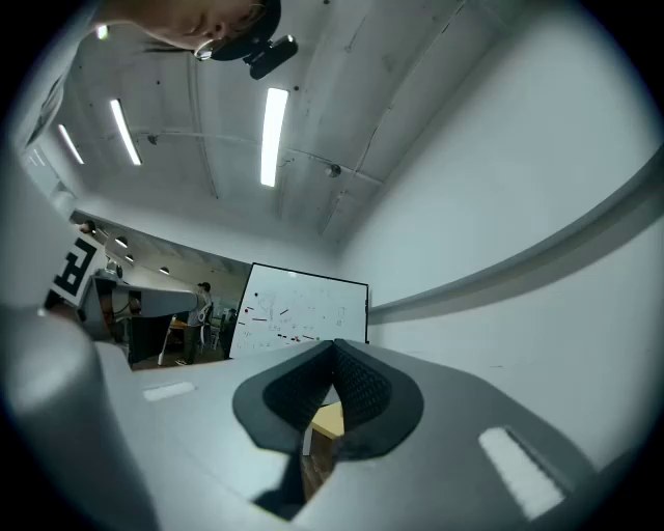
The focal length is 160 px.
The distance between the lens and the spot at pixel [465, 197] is 0.76 m.
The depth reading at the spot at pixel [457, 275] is 0.74 m.
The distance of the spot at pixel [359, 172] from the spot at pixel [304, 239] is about 1.73 m.
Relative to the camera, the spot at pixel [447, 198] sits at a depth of 0.89 m.
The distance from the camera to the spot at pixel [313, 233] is 3.22 m.
